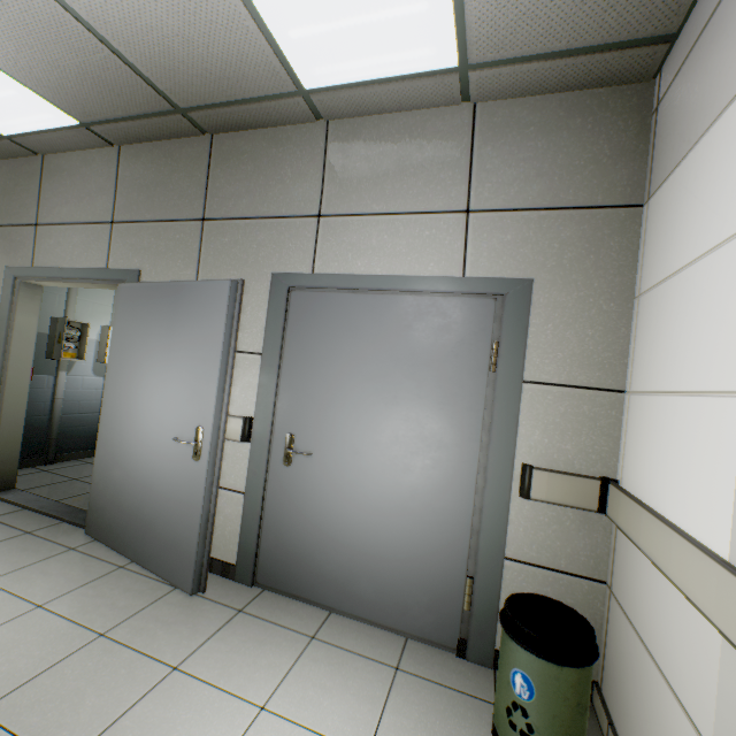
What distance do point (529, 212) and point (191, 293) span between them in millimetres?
2235

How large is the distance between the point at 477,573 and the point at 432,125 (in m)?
2.74

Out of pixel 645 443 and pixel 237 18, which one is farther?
pixel 237 18

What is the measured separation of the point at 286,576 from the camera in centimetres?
246

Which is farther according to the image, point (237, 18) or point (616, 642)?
point (237, 18)

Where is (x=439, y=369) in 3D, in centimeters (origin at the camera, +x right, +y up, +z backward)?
(44, -1, -223)

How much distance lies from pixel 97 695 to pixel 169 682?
28 centimetres

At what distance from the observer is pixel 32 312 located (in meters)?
3.64

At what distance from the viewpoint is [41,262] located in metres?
3.45

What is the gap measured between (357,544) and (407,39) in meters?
2.86

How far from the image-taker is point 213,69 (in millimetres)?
2256

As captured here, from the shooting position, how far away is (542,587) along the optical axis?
2010mm

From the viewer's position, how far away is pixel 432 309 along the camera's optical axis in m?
2.27

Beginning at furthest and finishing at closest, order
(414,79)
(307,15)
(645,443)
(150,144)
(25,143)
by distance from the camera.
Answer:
(25,143)
(150,144)
(414,79)
(307,15)
(645,443)

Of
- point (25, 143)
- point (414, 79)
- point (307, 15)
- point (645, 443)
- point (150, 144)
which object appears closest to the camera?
point (645, 443)

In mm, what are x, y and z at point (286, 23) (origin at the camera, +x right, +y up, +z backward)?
(-418, 1778, -1899)

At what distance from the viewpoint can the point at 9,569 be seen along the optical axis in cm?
242

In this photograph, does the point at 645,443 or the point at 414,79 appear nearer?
the point at 645,443

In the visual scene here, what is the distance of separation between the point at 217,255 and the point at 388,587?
8.55 ft

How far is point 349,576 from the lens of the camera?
7.64 feet

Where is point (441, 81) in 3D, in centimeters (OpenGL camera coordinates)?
(43, 167, -215)

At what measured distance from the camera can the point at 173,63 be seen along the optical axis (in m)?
2.25

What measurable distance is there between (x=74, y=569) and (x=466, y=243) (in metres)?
3.37
